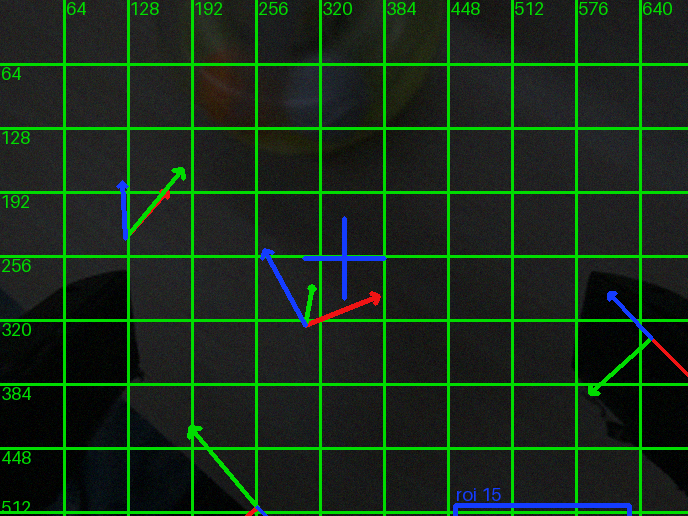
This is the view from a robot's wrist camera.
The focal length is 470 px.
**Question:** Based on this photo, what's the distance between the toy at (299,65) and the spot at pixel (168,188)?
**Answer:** About 9.1 centimetres apart.

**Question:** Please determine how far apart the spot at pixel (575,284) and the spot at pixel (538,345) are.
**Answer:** About 2.5 centimetres apart.

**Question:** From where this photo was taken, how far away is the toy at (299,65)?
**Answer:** About 12.9 centimetres from the camera.

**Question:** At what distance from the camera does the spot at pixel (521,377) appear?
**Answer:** 17.0 centimetres or so.

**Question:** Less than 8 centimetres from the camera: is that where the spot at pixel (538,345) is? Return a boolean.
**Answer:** false

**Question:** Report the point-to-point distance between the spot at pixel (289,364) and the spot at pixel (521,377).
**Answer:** Best guess: 8.5 centimetres.

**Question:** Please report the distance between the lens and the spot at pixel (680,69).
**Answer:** It's 16.5 centimetres away.

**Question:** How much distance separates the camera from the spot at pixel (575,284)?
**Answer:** 16.8 centimetres, roughly.

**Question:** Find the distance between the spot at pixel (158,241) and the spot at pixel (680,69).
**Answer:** Close to 20.2 centimetres.

